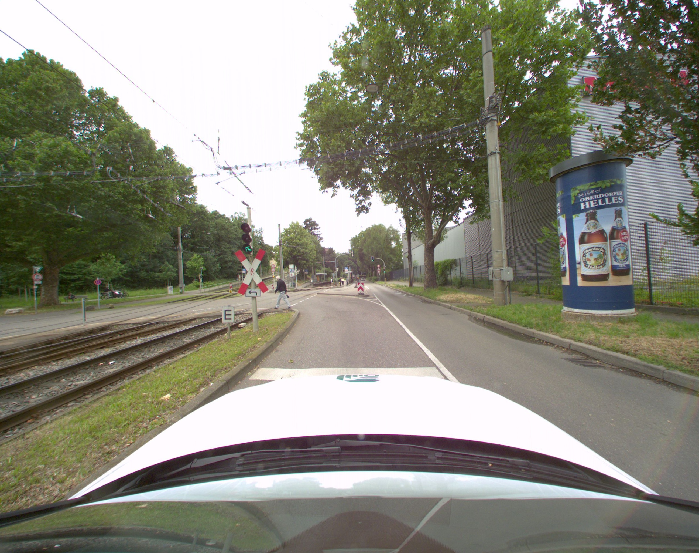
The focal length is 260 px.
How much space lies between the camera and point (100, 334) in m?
9.30

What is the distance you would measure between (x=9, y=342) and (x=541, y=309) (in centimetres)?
1732

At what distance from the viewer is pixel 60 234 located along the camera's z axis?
2235 centimetres

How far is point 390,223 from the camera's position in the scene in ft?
251

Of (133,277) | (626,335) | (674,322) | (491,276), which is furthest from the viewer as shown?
(133,277)

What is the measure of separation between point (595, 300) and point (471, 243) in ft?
72.5

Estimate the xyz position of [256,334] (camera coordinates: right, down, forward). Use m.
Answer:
(-2.52, 1.53, 6.75)

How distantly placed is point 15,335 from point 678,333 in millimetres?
19920

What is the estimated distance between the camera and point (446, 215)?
16918mm

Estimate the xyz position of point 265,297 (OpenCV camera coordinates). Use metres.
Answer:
(-9.31, 2.28, 27.34)

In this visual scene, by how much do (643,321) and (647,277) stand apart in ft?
11.6

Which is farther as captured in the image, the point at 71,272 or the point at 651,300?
the point at 71,272

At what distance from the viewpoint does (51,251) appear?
25.0m

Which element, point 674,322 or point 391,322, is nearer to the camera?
point 674,322

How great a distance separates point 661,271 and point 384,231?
202 ft

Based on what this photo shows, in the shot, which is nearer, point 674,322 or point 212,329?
point 674,322

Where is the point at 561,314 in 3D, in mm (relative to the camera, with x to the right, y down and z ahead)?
(5739, 1089, 7244)

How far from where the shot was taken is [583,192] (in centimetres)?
655

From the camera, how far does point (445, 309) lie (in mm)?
12270

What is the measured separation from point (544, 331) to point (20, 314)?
3443 centimetres

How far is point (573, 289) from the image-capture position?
22.4 ft

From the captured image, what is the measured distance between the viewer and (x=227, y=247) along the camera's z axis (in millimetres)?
65418

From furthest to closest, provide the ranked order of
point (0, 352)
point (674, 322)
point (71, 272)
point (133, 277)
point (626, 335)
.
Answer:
point (133, 277) > point (71, 272) > point (0, 352) > point (674, 322) > point (626, 335)
